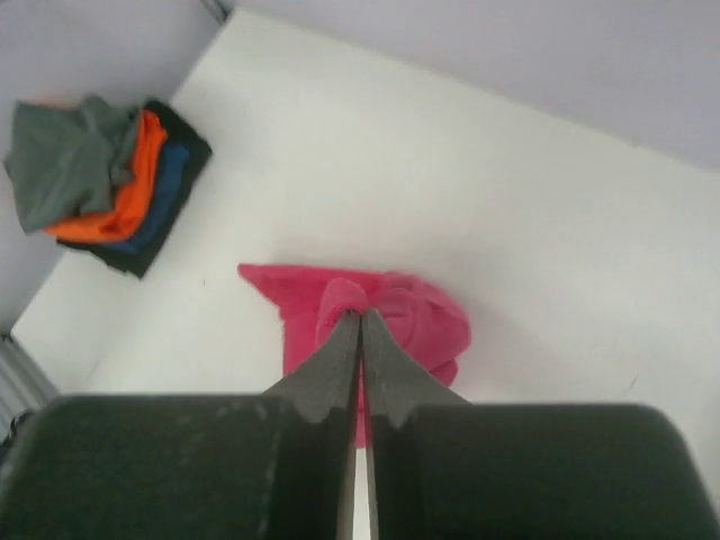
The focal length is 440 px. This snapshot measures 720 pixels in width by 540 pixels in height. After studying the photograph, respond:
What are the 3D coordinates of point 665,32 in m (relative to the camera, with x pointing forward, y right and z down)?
(0.373, 0.261, -0.209)

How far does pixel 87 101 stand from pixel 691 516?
82.3cm

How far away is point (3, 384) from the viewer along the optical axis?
711 mm

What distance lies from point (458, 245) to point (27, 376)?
710 mm

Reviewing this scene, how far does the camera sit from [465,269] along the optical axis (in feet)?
1.719

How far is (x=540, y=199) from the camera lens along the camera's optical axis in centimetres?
51.9

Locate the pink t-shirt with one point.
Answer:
(422,321)

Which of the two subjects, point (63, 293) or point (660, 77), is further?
point (63, 293)

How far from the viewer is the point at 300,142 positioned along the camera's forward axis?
0.656m

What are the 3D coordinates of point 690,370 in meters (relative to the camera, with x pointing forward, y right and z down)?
(0.426, 0.322, 0.093)

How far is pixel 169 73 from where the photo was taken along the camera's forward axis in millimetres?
810

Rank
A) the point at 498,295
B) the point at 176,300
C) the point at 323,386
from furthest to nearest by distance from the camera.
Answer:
the point at 176,300 > the point at 498,295 > the point at 323,386

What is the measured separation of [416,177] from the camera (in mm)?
579

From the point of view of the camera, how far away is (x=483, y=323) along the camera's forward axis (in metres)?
0.500

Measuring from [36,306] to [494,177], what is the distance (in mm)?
769

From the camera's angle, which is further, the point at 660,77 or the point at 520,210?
the point at 520,210

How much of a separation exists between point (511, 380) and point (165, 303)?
0.494 metres

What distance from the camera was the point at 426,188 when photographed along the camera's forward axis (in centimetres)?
57.0
